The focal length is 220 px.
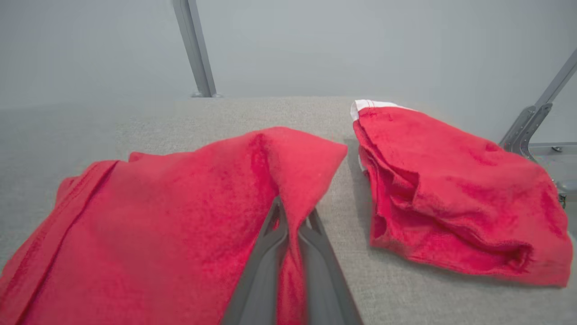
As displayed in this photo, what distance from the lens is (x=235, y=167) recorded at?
135 mm

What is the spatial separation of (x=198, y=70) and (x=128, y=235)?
0.626 m

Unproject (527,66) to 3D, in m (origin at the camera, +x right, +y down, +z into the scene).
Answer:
(0.670, -0.312, 0.573)

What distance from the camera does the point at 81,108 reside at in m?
0.339

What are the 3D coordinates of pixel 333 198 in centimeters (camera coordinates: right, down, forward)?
(4.2, 1.7, 20.1)

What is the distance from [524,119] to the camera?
2.089 ft

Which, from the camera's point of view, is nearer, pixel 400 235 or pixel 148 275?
pixel 148 275

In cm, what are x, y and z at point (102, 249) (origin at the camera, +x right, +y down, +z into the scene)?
(-11.2, 4.3, 13.2)

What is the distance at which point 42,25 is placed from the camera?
0.538 m

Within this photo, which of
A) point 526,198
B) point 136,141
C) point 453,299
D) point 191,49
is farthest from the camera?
point 191,49

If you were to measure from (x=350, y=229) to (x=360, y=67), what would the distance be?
0.565 meters

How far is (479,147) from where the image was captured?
7.78 inches

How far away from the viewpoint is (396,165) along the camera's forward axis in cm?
15.5

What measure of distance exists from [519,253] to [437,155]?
85 millimetres

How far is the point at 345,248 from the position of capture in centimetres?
16.8

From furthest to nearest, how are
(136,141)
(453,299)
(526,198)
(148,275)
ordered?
(136,141)
(526,198)
(453,299)
(148,275)

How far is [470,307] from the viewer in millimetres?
139

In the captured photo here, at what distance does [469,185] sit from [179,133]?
294 millimetres

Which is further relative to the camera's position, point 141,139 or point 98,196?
point 141,139

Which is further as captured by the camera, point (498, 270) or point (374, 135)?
point (374, 135)

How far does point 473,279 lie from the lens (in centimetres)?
15.2

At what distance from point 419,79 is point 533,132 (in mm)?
420

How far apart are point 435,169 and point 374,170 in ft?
0.134
